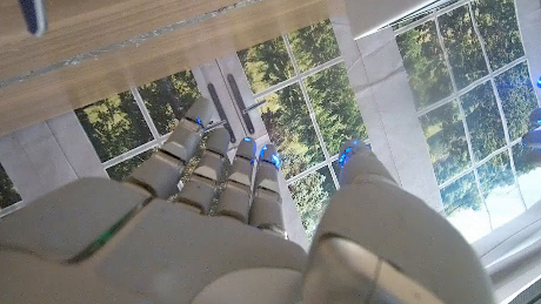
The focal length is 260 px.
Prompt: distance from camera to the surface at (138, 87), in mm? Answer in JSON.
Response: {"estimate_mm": 520}

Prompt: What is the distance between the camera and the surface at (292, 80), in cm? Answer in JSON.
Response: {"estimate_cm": 59.4}

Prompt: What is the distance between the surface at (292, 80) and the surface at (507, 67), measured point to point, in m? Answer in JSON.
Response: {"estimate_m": 0.626}

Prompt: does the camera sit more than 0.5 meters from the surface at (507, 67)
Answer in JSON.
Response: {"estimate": true}

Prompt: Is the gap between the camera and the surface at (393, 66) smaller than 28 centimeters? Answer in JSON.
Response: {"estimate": false}

